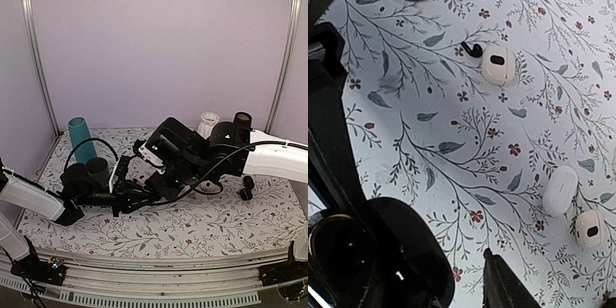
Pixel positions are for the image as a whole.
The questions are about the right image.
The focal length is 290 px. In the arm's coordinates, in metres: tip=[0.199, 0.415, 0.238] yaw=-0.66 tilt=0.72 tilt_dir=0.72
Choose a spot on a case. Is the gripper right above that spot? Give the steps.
Case: at (400, 267)
Spot straight below the gripper: (434, 269)
Error right in the picture ≈ -0.012 m
Error up in the picture ≈ -0.001 m
Picture right, in the arm's axes = (cos(yaw), sin(yaw)) = (cos(-0.66), sin(-0.66)) = (0.790, -0.613)
Picture up, in the arm's axes = (-sin(yaw), cos(yaw)) = (0.613, 0.790)
Move = error right · picture right + error up · picture up = -0.012 · (0.790, -0.613) + (-0.001) · (0.613, 0.790) = (-0.010, 0.007) m
New position = tip + move = (0.199, 0.415) + (-0.010, 0.007) = (0.189, 0.422) m
Length of the move = √((-0.010)² + 0.007²) = 0.012 m
Lined up (within 0.02 m)? 0.012 < 0.02, so yes
